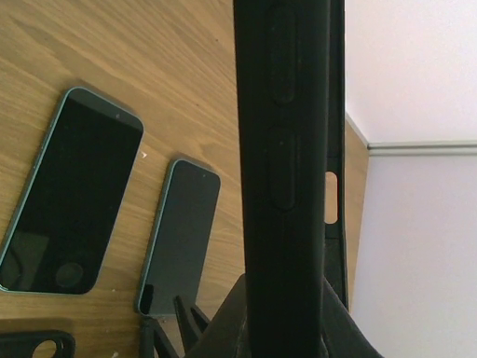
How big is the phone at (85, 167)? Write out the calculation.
Physical span ≈ 14.8 cm
Opposite edges: (37, 291), (112, 99)
Apparent span = √((112 − 37)² + (291 − 99)²) = 206 px
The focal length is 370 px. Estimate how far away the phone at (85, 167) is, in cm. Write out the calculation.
Distance from the camera = focal length × physical span ÷ apparent span = 370 × 14.8 ÷ 206 = 26.6 cm
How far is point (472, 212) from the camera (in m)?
0.809
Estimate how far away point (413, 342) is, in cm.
77.6
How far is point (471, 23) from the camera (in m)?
0.503
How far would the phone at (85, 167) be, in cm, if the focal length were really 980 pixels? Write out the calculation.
Distance from the camera = focal length × physical span ÷ apparent span = 980 × 14.8 ÷ 206 = 70.4 cm
